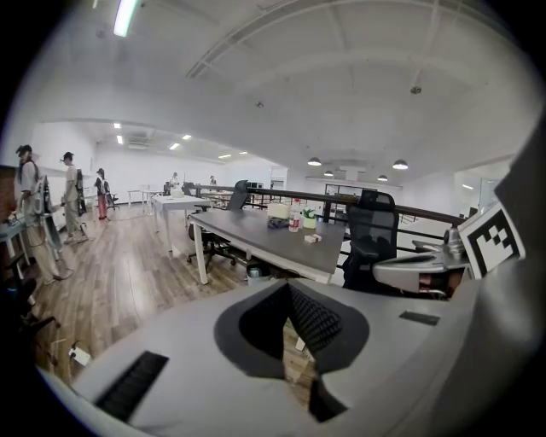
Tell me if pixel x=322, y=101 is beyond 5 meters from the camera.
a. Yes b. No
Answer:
b
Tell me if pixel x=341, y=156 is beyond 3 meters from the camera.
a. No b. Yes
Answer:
b
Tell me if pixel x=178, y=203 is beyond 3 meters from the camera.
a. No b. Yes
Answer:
a
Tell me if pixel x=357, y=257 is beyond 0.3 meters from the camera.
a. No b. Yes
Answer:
b
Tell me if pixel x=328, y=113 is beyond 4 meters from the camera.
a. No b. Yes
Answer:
a
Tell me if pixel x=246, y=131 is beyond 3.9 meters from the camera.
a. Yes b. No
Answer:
b
